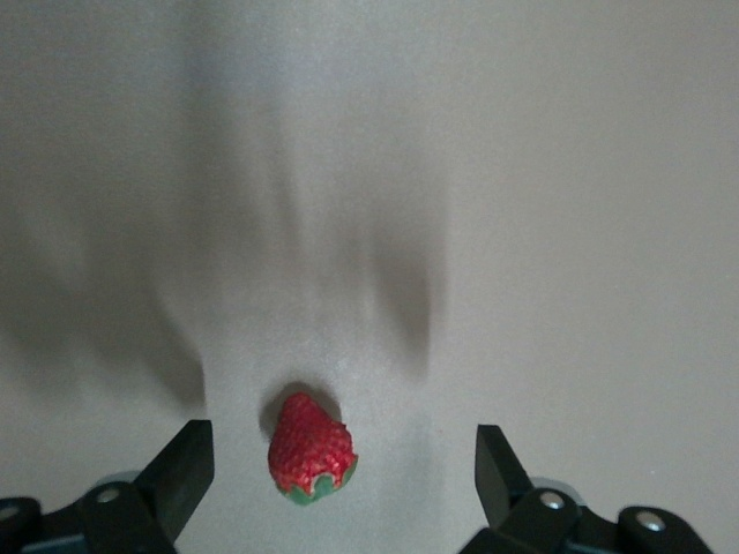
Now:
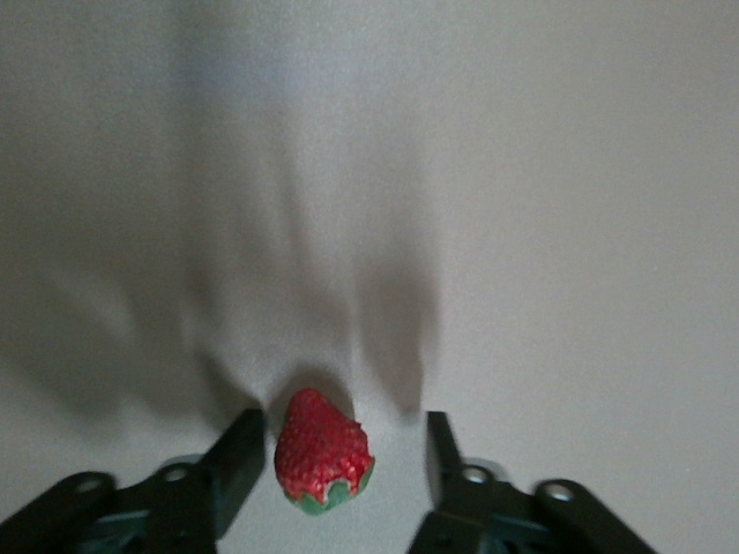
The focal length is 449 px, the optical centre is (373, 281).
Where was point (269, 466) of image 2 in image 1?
[264, 462]
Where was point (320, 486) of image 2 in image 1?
[307, 479]
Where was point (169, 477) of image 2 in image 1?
on the gripper
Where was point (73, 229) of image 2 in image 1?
[95, 250]
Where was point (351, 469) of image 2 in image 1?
[336, 464]
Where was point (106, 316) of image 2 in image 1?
[122, 326]
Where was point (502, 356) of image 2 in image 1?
[476, 364]
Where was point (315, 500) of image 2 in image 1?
[303, 491]
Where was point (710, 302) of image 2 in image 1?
[669, 317]
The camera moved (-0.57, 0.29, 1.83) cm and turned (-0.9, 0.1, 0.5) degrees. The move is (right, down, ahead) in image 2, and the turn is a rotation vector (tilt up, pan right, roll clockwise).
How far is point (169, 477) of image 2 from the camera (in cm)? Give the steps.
Same point in image 1: it moves with the camera, so can't triangulate
Estimated depth: about 11.5 cm
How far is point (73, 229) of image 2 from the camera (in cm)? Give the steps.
Same point in image 1: (95, 250)
Lens distortion: small
Corrected for the turn = (95, 250) rotated by (0.9, -0.1, -0.5) degrees = (93, 245)
Shift in x = 93 - 73 = 20 px
Pixels from centre = 93 - 373 = -280 px
Depth = (focal length * move right - pixels from centre * move ahead) / shift = (449 * (-0.57) - (-280) * 1.83) / 20 = (-255.93 - (-512.4)) / 20 = 256.47 / 20 = 12.8 cm
